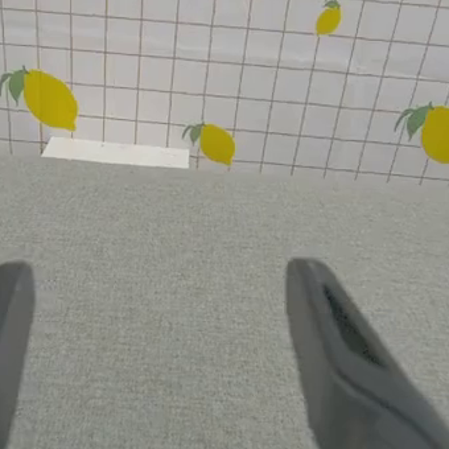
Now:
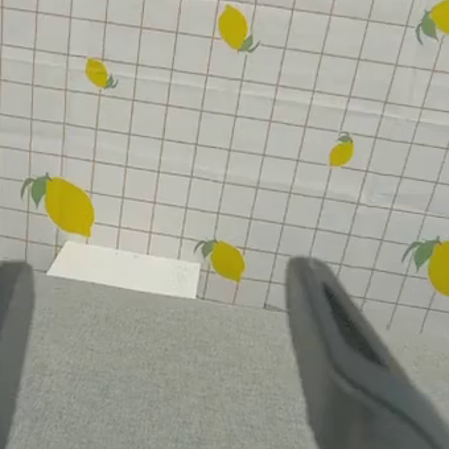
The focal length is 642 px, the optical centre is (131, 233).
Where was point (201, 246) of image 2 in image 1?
[189, 131]
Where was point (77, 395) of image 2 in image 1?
[71, 259]
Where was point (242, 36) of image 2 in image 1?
out of view
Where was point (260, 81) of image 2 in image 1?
out of view
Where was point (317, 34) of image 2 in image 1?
out of view
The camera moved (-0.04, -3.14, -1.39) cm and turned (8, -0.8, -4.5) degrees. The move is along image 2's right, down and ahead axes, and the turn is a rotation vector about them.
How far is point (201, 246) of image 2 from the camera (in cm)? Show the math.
In image 1: (189, 131)
Lens distortion: small
Without the rotation = (189, 131) rotated by (-8, 0.8, 4.5) degrees = (202, 226)
Disparity in y = 226 - 246 = -20 px
Pixels from centre = 226 - 233 = -7 px
Depth = (focal length * move down - pixels from centre * move ahead) / disparity = (642 * (-3.14) - (-7) * (-1.39)) / (-20) = (-2015.88 - 9.73) / (-20) = -2025.61 / (-20) = 101.3 cm
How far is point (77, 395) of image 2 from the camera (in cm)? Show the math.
In image 1: (71, 259)
Lens distortion: small
Without the rotation = (71, 259) rotated by (-8, 0.8, 4.5) degrees = (74, 345)
Disparity in y = 345 - 395 = -50 px
Pixels from centre = 345 - 233 = 112 px
Depth = (focal length * move down - pixels from centre * move ahead) / disparity = (642 * (-3.14) - 112 * (-1.39)) / (-50) = (-2015.88 - (-155.68)) / (-50) = -1860.2 / (-50) = 37.2 cm
